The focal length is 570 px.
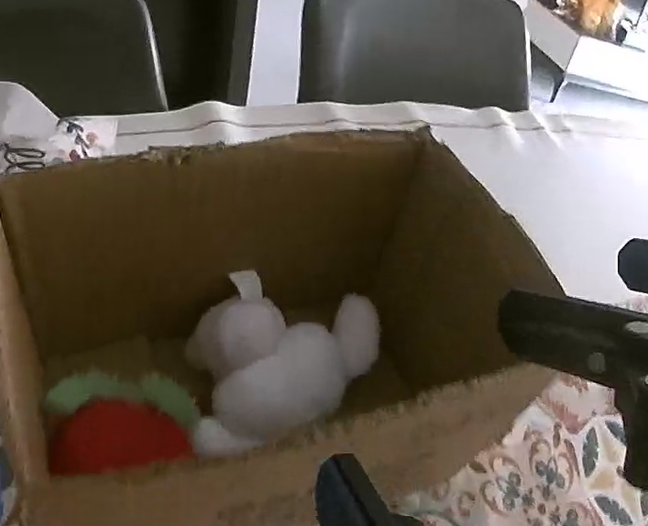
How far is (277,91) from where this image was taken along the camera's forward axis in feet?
5.115

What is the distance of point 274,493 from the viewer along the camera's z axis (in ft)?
0.664

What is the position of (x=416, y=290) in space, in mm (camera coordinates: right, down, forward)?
(59, 16, 351)

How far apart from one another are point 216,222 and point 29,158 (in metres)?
0.171

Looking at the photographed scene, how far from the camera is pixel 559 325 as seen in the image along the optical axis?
0.420 feet

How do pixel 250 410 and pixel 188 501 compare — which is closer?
pixel 188 501

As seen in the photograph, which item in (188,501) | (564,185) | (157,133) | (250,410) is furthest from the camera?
(564,185)

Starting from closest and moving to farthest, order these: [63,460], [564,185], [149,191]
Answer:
[63,460]
[149,191]
[564,185]

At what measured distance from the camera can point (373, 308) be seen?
0.353 metres

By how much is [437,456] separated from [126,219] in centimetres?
19.1

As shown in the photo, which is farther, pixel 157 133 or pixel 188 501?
pixel 157 133

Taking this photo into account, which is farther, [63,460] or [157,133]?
[157,133]

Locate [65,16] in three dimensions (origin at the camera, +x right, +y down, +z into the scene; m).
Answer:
(-0.224, -0.239, 0.452)

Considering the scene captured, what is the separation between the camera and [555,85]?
253.6 cm

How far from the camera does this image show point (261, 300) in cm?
31.6

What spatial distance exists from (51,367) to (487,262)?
0.259 metres

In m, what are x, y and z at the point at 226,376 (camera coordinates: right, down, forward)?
(-0.052, 0.061, 0.297)

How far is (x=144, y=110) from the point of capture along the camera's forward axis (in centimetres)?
52.2

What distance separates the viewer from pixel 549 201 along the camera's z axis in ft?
1.916

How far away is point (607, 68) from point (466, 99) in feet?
7.517

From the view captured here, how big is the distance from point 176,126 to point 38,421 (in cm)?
36.0

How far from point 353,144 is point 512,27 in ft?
1.924

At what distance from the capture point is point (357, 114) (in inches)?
23.48
